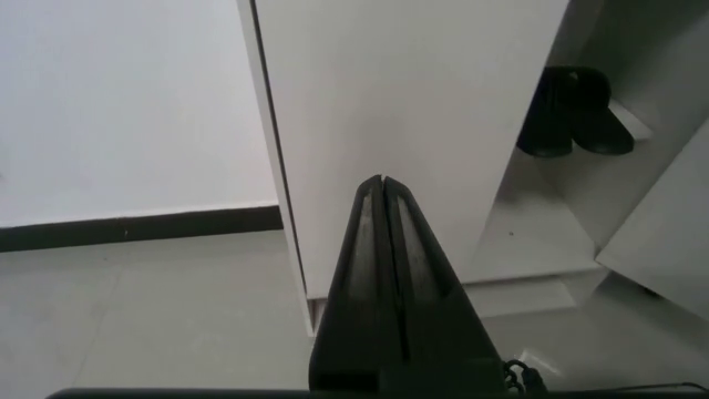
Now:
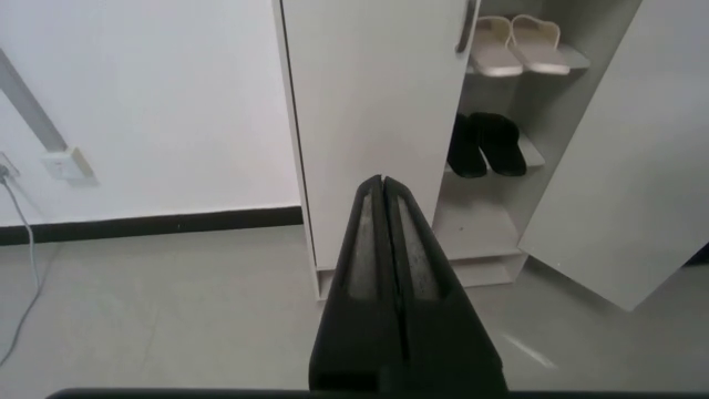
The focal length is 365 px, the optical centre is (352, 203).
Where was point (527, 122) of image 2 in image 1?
[613, 77]
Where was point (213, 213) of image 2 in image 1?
[168, 215]
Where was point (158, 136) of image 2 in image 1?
[75, 105]
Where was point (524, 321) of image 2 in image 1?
[601, 366]
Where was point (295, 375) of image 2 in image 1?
out of view
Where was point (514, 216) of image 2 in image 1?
[583, 216]
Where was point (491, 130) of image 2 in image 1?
[564, 87]
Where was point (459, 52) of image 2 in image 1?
out of view
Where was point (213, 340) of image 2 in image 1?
out of view
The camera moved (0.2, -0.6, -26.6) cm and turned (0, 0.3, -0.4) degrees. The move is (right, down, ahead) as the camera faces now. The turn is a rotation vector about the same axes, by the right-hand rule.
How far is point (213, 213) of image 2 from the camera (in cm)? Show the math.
Match in image 1: (168, 215)
Lens distortion: small
Corrected for the turn = (168, 215) rotated by (0, -0.3, 0.4) degrees = (166, 214)
Disparity in x = 166 - 213 = -47 px
Pixels from centre = 166 - 352 = -186 px
Depth = (focal length * move right - pixels from centre * move ahead) / disparity = (365 * 0.2 - (-186) * (-26.6)) / (-47) = (73 - 4947.6) / (-47) = -4874.6 / (-47) = 103.7 cm
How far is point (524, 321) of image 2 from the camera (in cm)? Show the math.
Match in image 1: (601, 366)
Lens distortion: small
Corrected for the turn = (601, 366) rotated by (0, -0.3, 0.4) degrees = (597, 367)
Disparity in x = 597 - 524 = 73 px
Pixels from centre = 597 - 352 = 245 px
Depth = (focal length * move right - pixels from centre * move ahead) / disparity = (365 * 0.2 - 245 * (-26.6)) / 73 = (73 - (-6517)) / 73 = 6590 / 73 = 90.3 cm
